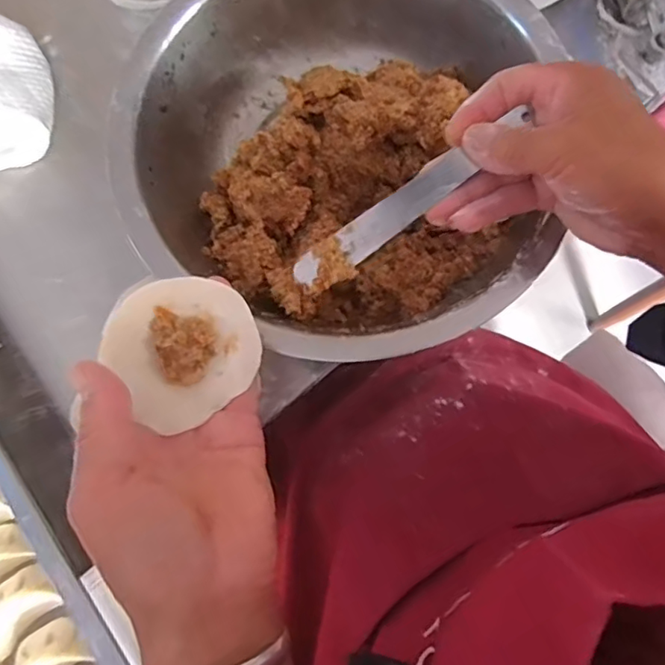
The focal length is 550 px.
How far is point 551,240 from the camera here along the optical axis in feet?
1.001

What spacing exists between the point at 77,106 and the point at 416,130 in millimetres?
273

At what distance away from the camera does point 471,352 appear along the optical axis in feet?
1.523

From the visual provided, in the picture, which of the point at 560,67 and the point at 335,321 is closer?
the point at 560,67

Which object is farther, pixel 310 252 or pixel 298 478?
pixel 298 478

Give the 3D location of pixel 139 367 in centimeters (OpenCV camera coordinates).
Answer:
(-9.3, 1.6, 27.7)

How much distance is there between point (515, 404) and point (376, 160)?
0.669 ft

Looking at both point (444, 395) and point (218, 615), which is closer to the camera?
point (218, 615)

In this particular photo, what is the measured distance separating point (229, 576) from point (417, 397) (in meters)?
0.226

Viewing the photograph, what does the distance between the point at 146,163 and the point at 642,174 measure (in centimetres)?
28.1

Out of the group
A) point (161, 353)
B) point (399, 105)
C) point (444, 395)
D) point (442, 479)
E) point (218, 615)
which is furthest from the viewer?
point (444, 395)

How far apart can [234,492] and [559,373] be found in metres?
0.342

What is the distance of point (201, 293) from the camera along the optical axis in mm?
281

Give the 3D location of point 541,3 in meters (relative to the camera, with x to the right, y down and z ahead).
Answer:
(0.175, -0.275, 0.423)

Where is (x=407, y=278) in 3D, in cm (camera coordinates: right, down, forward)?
(5.0, -3.5, 35.2)

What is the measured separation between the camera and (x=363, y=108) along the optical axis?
0.335 m

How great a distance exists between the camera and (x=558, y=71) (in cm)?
24.7

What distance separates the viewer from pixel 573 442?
14.56 inches

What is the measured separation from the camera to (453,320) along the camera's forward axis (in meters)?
0.303

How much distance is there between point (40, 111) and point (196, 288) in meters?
0.245

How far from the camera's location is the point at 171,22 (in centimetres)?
34.7

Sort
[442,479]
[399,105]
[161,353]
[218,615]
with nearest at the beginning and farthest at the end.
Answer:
[218,615] → [161,353] → [399,105] → [442,479]

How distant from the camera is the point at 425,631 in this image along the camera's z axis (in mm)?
303
